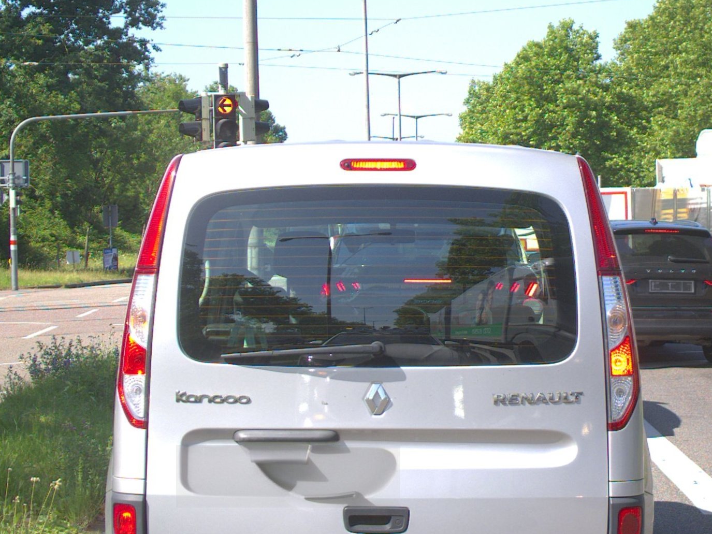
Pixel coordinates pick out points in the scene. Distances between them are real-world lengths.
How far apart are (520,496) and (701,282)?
46.5ft

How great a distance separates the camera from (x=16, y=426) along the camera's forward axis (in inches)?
435

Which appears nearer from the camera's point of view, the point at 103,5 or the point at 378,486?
the point at 378,486

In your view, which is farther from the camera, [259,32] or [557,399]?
[259,32]

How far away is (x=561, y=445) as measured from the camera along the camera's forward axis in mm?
5339

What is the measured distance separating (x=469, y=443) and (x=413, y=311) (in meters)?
0.43

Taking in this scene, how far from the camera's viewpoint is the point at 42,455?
9852 mm

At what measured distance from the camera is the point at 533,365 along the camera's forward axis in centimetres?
538

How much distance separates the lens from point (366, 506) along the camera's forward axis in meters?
5.56

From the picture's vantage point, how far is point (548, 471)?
5.37m

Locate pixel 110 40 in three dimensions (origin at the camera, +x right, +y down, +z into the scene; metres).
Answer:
(-10.10, -9.27, 73.25)

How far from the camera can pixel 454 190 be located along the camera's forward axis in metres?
5.40

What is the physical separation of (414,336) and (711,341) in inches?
573

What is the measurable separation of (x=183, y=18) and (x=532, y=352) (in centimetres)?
7105

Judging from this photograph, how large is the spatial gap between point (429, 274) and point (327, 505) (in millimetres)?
801

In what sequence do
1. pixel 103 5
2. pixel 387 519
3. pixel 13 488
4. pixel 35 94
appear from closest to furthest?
pixel 387 519 → pixel 13 488 → pixel 35 94 → pixel 103 5

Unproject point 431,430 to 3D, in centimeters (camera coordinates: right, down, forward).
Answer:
(23, 49, 533)

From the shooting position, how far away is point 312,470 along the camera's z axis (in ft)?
17.7

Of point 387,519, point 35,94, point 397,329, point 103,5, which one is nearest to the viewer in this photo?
point 387,519

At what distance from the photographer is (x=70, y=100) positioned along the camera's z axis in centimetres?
6826

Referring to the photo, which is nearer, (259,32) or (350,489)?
(350,489)

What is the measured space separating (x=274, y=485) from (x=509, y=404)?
0.78 m

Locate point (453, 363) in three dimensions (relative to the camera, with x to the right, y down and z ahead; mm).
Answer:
(291, 286, 5284)
